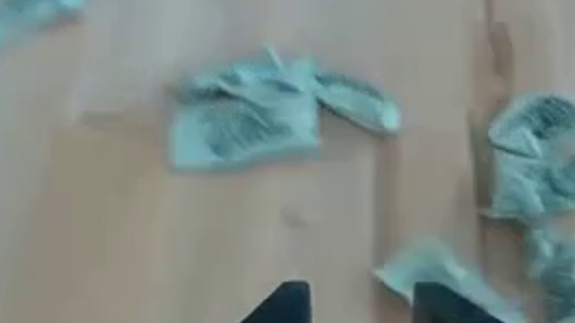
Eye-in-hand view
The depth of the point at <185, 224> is 27.7 centimetres.
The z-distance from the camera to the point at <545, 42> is 33.8 centimetres.
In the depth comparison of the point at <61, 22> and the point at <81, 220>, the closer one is the point at <81, 220>.
